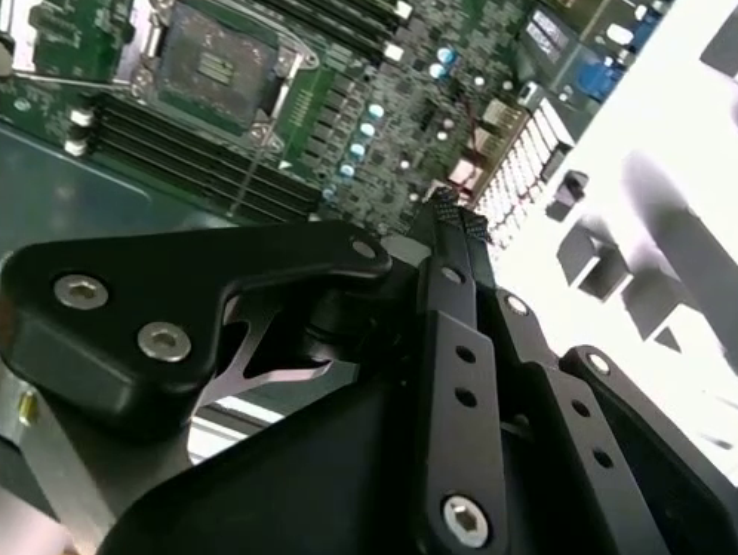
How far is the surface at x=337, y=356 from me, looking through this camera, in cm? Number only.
11.1

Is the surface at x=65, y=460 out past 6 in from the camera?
no

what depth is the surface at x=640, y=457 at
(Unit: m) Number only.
0.099

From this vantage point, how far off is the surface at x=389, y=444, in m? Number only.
0.078

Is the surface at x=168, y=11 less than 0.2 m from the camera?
no

